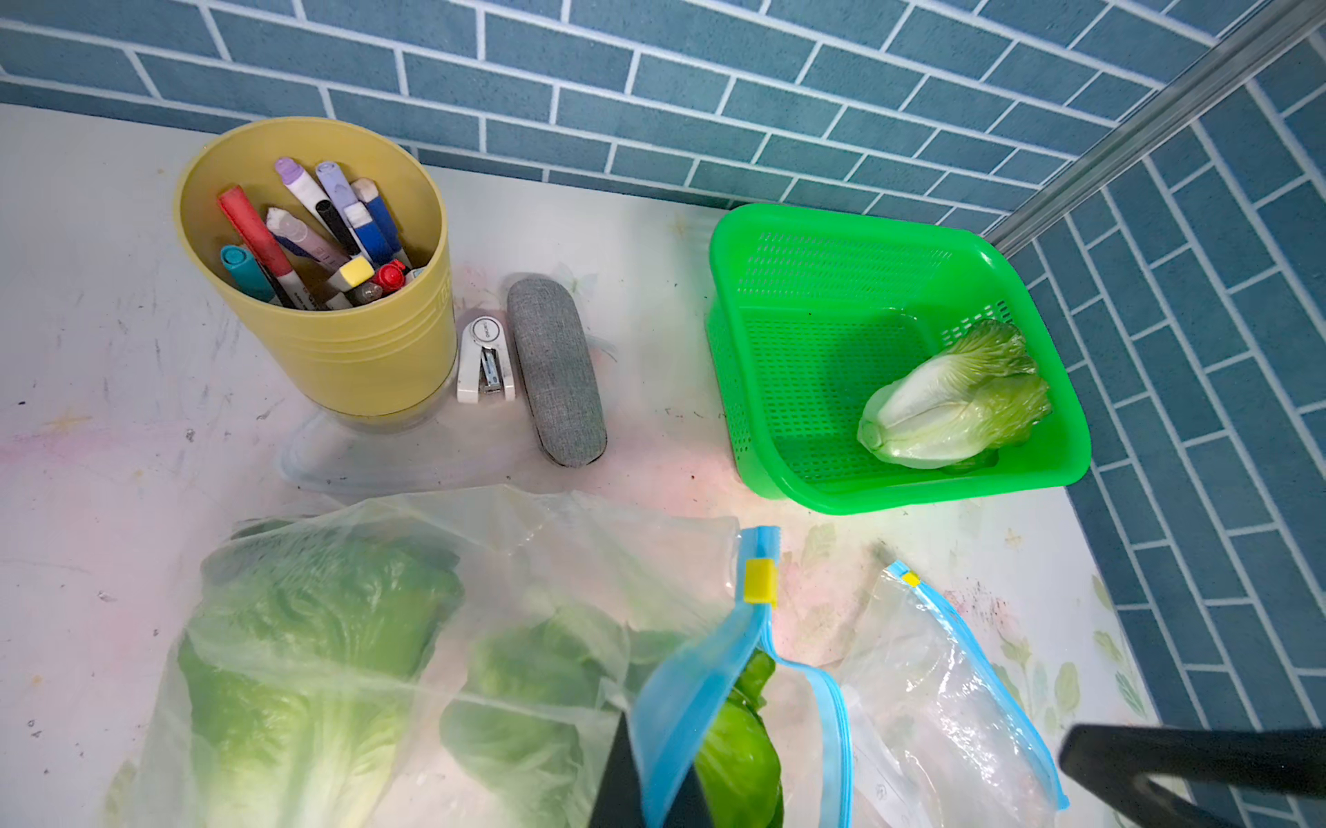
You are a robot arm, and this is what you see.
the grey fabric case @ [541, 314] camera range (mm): 390
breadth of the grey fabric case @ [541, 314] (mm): 56
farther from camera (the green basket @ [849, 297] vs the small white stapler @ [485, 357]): green basket
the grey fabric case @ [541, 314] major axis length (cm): 16
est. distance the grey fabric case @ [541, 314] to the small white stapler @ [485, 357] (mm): 57
